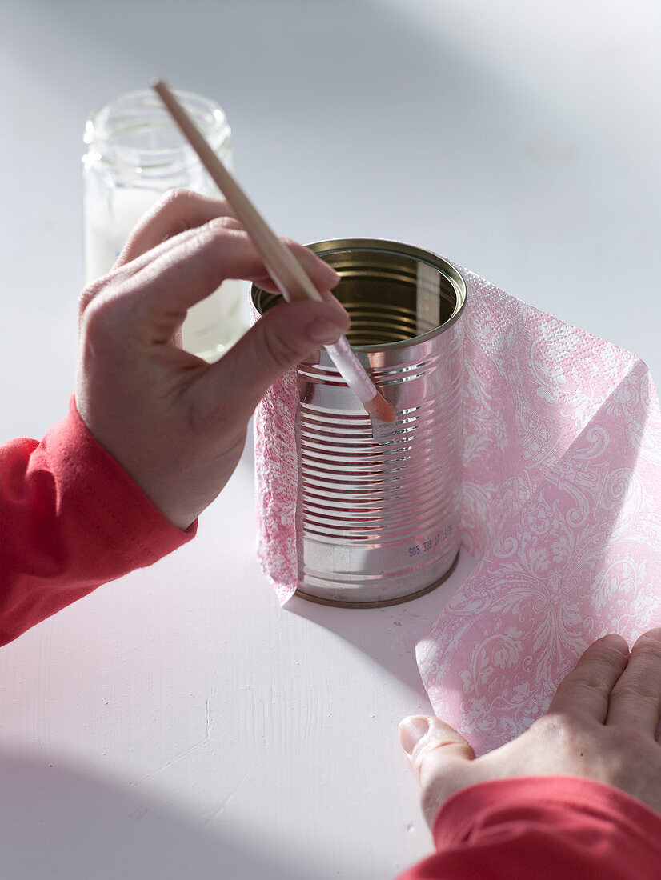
Q1. From this photo, how wide is the glass jar, in cm? Digits only.
A1. 6.6

Q2. how wide would u say the paintbrush is
In cm, please. Digits only.
A2. 0.8

Q3. Quick question, how long is the can rim seen at x=396, y=251, in cm? Digits only.
A3. 7.7

Q4. The length of the glass jar is what, in cm? Digits only.
A4. 12.0

